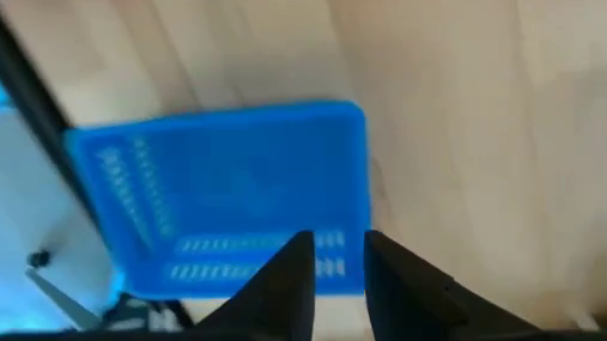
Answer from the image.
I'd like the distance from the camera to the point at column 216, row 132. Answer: About 9.6 in
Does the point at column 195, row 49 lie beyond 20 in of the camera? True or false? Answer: False
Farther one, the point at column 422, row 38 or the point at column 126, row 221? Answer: The point at column 126, row 221
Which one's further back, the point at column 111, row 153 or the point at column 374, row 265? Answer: The point at column 111, row 153
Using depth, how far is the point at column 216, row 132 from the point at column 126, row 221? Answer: About 3.3 in
